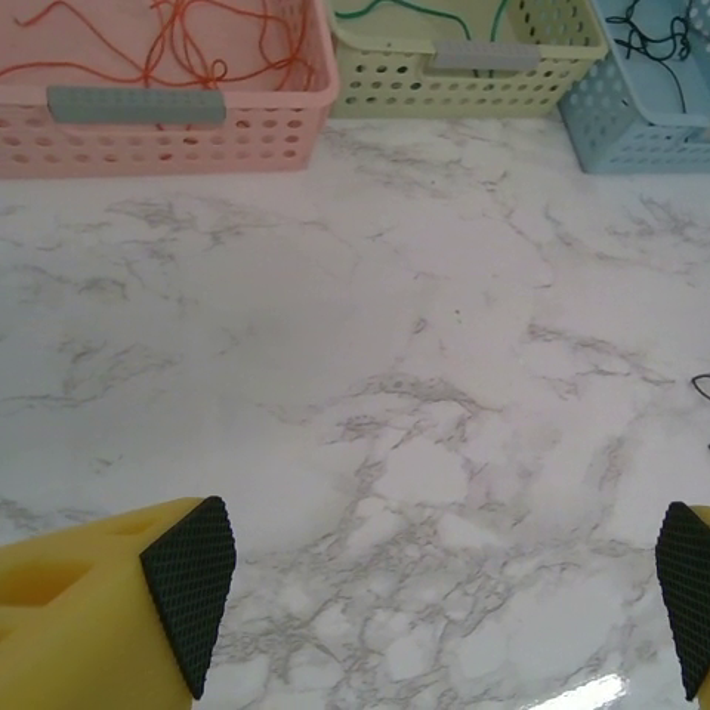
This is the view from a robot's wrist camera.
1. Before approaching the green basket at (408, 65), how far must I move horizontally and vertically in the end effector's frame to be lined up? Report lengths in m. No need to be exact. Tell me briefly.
Move the gripper 0.03 m left and 0.05 m up.
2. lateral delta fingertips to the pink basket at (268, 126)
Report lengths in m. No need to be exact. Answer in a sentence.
Compared with the fingertips, the pink basket at (268, 126) sits off to the side by 0.11 m left.
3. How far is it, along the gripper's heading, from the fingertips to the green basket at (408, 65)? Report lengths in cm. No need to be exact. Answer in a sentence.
The axial distance from the jaws to the green basket at (408, 65) is 36 cm.
